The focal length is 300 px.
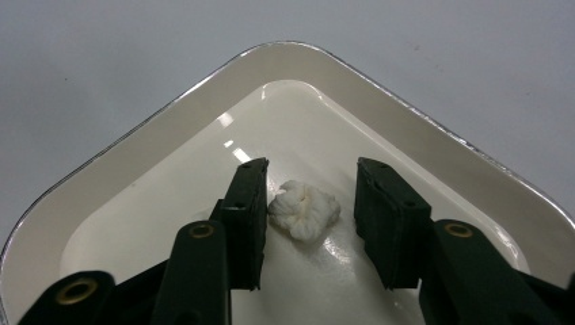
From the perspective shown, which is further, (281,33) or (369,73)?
(281,33)

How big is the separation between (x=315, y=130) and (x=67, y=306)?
0.334 ft

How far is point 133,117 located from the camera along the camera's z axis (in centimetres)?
14.9

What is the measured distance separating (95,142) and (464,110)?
0.17 meters

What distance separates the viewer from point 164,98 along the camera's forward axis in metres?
0.15

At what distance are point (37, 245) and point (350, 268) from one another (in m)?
0.12

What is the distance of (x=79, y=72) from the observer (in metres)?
0.17

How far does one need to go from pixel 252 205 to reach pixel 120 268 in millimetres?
74

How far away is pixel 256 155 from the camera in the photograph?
0.419 feet

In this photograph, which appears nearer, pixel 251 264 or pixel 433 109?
pixel 251 264

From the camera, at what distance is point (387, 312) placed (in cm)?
9.4

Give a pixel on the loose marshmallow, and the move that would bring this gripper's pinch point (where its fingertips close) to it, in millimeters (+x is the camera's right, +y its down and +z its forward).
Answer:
(304, 207), offset (-3, 9, -12)

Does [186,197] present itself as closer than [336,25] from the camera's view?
Yes

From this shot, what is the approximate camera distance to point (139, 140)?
12.3 cm

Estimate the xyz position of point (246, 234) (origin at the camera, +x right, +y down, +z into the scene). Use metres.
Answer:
(-0.009, 0.017, 0.068)

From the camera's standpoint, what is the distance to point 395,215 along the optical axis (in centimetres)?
6.8

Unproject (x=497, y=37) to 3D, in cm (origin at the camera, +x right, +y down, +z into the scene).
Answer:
(10.4, -6.2, 14.5)

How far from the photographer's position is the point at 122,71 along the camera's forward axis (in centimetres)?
16.6
